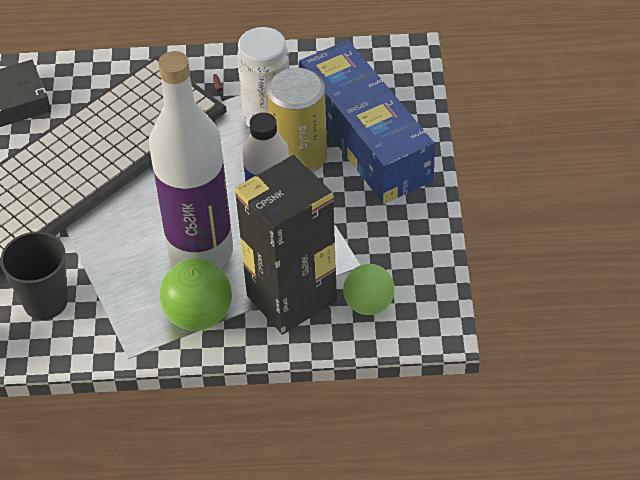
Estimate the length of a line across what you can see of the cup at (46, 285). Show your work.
Actual span ~ 9.8 cm
Endpoints: (21, 235), (60, 313)
Apparent span = sqrt((60 - 21)**2 + (313 - 235)**2) = 87 px
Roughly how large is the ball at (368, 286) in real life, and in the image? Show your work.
Actual span ~ 5.5 cm
Endpoints: (368, 264), (368, 314)
Apparent span = 314 - 264 = 50 px
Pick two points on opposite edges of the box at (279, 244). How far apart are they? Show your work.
Actual span ~ 10.0 cm
Endpoints: (242, 249), (334, 239)
Apparent span = sqrt((334 - 242)**2 + (249 - 239)**2) = 93 px
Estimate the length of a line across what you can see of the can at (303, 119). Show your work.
Actual span ~ 5.8 cm
Endpoints: (276, 121), (325, 119)
Apparent span = sqrt((325 - 276)**2 + (121 - 119)**2) = 49 px
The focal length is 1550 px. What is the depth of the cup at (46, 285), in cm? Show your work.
Depth = focal length * actual span / apparent span = 1550 * 9.8 / 87 = 174.6 cm
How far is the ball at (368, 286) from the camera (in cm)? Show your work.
Depth = focal length * actual span / apparent span = 1550 * 5.5 / 50 = 170.5 cm
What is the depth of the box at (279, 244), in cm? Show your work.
Depth = focal length * actual span / apparent span = 1550 * 10.0 / 93 = 166.7 cm
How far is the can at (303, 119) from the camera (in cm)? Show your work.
Depth = focal length * actual span / apparent span = 1550 * 5.8 / 49 = 183.5 cm
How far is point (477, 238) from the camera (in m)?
2.869
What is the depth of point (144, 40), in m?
3.223
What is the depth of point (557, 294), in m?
2.783
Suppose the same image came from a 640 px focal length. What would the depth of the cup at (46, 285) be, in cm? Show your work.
Depth = focal length * actual span / apparent span = 640 * 9.8 / 87 = 72.1 cm
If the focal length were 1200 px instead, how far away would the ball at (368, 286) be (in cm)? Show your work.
Depth = focal length * actual span / apparent span = 1200 * 5.5 / 50 = 132.0 cm
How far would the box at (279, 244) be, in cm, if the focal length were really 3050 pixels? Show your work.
Depth = focal length * actual span / apparent span = 3050 * 10.0 / 93 = 328.0 cm
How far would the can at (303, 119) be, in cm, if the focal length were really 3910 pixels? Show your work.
Depth = focal length * actual span / apparent span = 3910 * 5.8 / 49 = 462.8 cm
